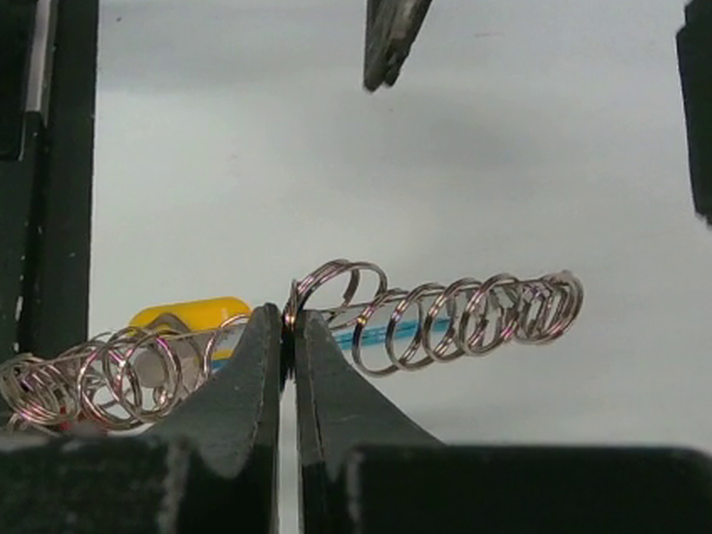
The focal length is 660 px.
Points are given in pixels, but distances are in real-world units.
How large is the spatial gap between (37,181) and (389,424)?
399mm

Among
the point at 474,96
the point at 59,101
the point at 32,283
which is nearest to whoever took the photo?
the point at 32,283

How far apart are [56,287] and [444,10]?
38.7 centimetres

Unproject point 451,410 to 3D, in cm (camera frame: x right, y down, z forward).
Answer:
(5.5, 8.4, 39.2)

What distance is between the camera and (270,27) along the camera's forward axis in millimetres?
516

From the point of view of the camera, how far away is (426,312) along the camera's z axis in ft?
0.560

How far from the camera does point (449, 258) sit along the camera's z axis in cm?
44.1

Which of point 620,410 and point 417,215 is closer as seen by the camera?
point 620,410

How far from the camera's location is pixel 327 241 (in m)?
0.431

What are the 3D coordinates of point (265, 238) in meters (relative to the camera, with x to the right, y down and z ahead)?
(-0.059, -0.019, 0.425)

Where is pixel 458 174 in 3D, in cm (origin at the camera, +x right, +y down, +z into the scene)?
(7.2, -6.6, 47.5)

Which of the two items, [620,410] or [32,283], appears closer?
[32,283]

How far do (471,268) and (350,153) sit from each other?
0.118 metres

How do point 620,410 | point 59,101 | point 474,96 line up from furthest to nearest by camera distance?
point 474,96 > point 59,101 > point 620,410

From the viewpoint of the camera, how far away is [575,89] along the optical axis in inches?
21.08

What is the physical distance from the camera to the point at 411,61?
523mm

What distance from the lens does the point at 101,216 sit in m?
0.411

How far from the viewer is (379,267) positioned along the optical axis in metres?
0.429

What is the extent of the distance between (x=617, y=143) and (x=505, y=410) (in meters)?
0.242

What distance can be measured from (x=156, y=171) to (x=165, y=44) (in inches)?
4.76

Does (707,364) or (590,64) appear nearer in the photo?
(707,364)

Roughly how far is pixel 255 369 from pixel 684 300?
0.423m

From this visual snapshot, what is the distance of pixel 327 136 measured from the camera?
18.63 inches
